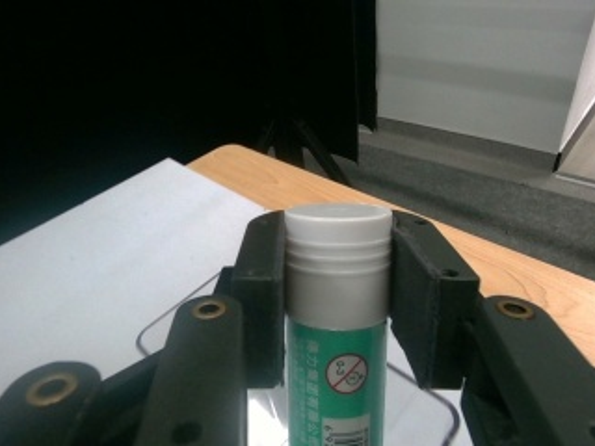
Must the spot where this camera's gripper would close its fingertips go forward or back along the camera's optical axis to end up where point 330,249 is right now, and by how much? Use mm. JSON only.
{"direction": "back", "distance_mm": 23}

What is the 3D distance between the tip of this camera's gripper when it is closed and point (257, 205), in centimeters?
32.5

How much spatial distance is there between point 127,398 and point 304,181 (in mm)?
431

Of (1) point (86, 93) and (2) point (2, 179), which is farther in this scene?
(1) point (86, 93)

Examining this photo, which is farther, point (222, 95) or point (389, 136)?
point (389, 136)

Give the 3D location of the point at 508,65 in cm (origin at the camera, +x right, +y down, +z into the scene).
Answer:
(73.0, -54.4, 138.3)

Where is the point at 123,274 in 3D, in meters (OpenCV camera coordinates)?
(-0.161, 0.047, 0.374)

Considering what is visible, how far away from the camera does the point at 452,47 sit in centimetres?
147.6

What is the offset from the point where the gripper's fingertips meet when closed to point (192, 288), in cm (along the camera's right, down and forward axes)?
(-9.9, 5.0, 23.4)

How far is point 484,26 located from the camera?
4.485 ft

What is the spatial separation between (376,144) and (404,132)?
0.433 feet

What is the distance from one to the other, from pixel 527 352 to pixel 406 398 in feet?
0.70

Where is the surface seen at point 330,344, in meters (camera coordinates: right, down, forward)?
(0.007, 0.027, 0.090)

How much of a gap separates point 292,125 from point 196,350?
145.1cm

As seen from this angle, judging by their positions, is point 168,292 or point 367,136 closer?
point 168,292

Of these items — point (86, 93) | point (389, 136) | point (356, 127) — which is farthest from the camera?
point (389, 136)

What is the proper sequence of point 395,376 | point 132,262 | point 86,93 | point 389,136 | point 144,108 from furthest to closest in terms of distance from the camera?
point 389,136 > point 144,108 > point 86,93 > point 132,262 > point 395,376

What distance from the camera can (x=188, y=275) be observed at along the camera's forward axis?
0.36m

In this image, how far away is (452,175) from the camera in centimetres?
156.9

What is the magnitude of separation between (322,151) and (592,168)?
977 mm

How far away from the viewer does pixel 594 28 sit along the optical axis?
3.922ft

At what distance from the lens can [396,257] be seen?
0.09 m

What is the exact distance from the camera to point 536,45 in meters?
1.29

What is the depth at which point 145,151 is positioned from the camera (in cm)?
102.3

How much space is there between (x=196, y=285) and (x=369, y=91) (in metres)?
1.65

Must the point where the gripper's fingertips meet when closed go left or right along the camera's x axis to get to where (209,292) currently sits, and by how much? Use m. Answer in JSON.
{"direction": "left", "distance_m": 0.084}

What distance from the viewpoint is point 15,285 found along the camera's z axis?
1.254 feet
